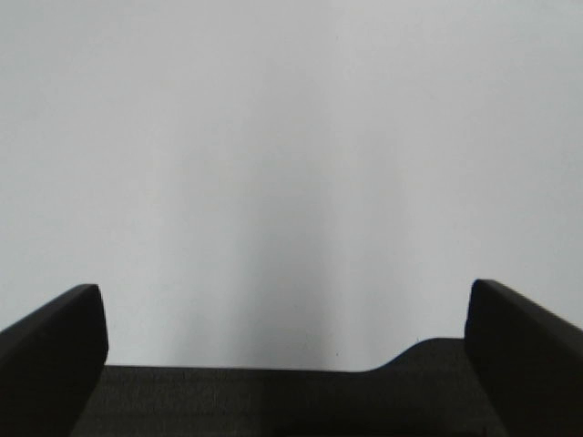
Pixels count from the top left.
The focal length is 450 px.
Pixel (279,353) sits 30.5 cm from the camera.
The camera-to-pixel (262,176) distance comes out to 33.5 cm.
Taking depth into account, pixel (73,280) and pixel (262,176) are 14.7 cm apart.
